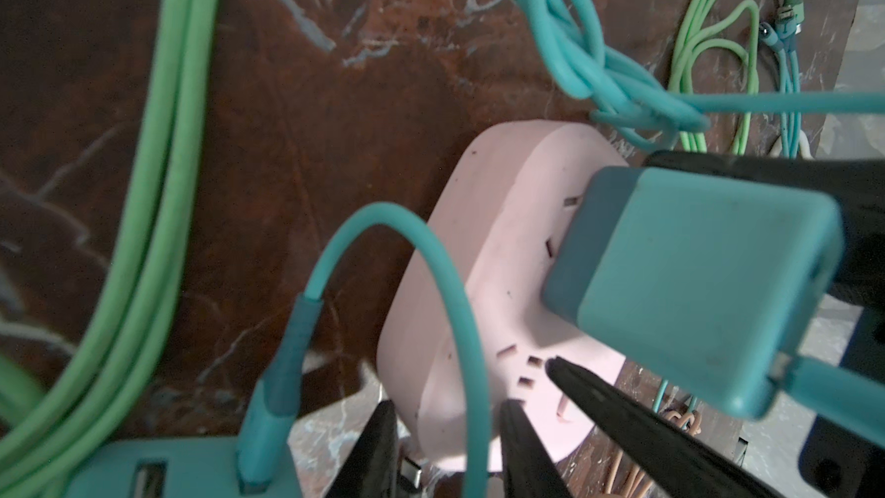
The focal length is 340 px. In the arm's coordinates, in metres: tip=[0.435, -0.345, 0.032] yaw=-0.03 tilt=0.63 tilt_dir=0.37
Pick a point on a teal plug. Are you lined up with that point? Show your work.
Teal plug: pixel (697, 283)
Spot straight below the gripper: (446, 422)
Offset right in the image: about 0.029 m
Offset up in the image: about 0.047 m
Image right, in the arm's axes = (cos(yaw), sin(yaw)) = (cos(-0.03), sin(-0.03)) = (1.000, -0.030)
Image up, in the arm's axes = (-sin(yaw), cos(yaw)) = (0.030, 1.000)
Move = offset right * image right + offset up * image up = 0.029 * (1.000, -0.030) + 0.047 * (0.030, 1.000) = (0.030, 0.046) m
Goal = tip + move = (0.435, -0.345) + (0.030, 0.046) = (0.465, -0.299) m
Distance to move = sqrt(0.030^2 + 0.046^2) = 0.055 m
Lined up (within 0.02 m)? 0.055 >= 0.02, so no
